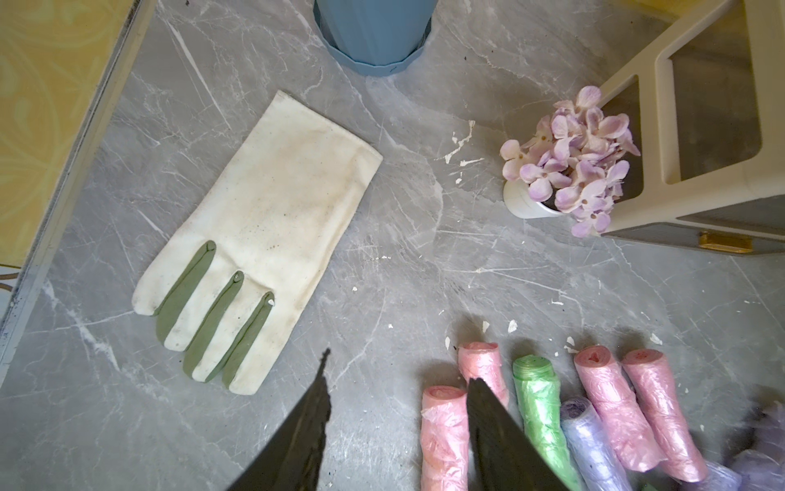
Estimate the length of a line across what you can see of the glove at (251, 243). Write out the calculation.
Physical size ≈ 13.2 cm
Endpoints: (196, 210), (317, 283)
Apparent size = √((317 - 196)² + (283 - 210)²) = 141 px
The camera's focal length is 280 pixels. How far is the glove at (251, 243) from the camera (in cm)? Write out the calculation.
Distance = focal length × physical size / apparent size = 280 × 13.2 / 141 = 26.2 cm
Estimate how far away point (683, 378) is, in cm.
29.8
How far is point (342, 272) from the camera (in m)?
0.277
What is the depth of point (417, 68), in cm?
32.2
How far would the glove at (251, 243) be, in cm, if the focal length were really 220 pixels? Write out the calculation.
Distance = focal length × physical size / apparent size = 220 × 13.2 / 141 = 20.6 cm
